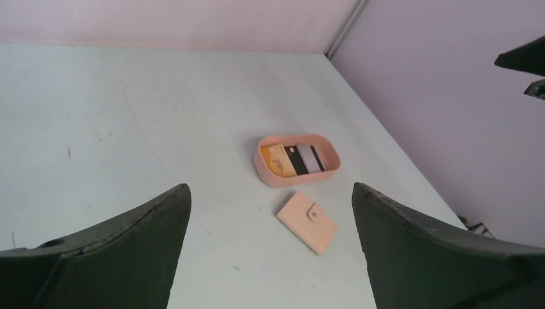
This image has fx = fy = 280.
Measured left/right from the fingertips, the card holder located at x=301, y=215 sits 5.3 cm to the right.
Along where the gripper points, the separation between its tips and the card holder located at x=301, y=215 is 15.8 cm.
